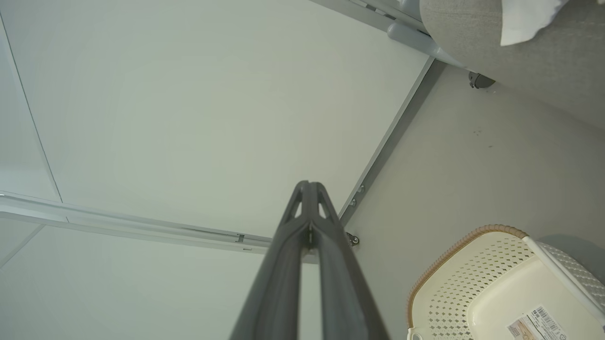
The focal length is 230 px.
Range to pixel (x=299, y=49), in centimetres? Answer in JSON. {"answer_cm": 66.0}
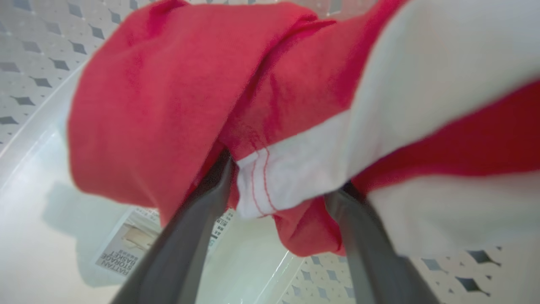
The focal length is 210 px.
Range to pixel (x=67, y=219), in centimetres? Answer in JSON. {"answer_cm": 12.2}
